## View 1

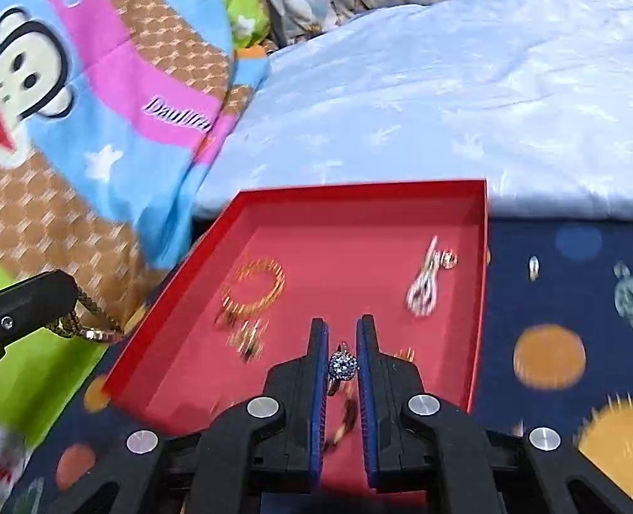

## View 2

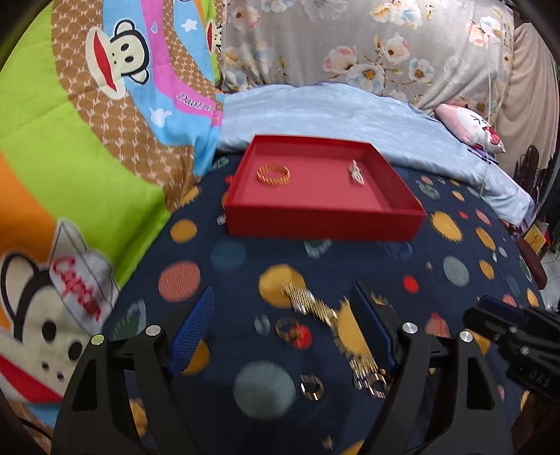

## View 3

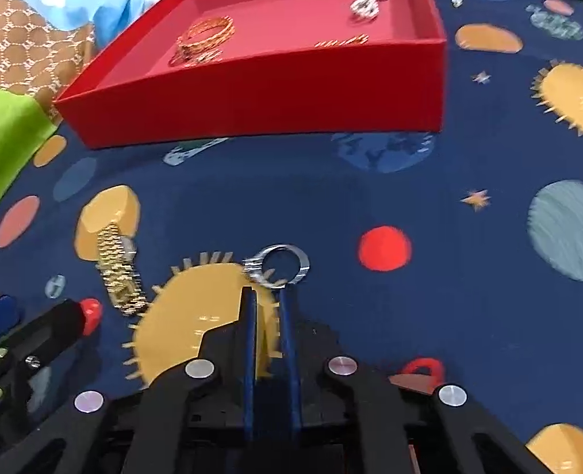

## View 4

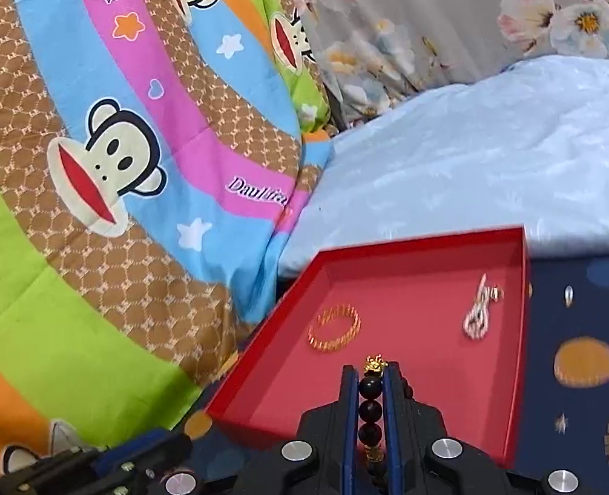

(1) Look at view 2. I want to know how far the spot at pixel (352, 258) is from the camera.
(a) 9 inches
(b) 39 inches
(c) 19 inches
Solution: a
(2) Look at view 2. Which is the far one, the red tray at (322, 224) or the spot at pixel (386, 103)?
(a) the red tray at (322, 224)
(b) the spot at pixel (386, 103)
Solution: b
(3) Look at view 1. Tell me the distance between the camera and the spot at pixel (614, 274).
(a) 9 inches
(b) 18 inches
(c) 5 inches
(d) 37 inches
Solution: a
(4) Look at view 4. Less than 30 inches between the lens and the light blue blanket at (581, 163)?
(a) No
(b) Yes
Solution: b
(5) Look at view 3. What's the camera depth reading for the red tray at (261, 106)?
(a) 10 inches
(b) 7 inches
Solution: b
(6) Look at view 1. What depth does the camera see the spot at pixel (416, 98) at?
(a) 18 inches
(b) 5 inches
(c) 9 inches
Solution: a
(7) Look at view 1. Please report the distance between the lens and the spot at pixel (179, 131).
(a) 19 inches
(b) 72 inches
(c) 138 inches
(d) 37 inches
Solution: a
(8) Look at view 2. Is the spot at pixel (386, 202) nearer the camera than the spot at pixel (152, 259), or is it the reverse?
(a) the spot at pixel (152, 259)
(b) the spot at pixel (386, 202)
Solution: a
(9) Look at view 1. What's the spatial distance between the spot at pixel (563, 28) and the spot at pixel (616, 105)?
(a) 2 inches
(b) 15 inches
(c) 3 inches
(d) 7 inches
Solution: b
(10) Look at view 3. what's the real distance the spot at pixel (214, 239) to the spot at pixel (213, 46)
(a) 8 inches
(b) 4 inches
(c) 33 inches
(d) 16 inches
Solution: a
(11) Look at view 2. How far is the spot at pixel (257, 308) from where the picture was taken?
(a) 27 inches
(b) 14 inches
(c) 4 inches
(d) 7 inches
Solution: d
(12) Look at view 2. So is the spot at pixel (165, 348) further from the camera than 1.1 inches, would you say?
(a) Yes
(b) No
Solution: a
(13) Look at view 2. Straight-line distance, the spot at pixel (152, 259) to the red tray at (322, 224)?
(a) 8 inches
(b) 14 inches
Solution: a
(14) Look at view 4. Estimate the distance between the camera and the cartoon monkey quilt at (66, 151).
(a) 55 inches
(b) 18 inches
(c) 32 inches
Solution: b
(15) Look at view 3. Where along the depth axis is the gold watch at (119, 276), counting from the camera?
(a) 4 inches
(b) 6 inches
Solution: b
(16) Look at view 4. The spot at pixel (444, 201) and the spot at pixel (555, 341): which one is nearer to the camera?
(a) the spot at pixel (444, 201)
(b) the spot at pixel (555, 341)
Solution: b
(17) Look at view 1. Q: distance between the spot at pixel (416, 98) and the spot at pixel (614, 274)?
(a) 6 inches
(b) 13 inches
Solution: b
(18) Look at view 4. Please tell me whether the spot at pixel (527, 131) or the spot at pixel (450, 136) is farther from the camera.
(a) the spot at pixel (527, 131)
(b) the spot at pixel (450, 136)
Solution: b
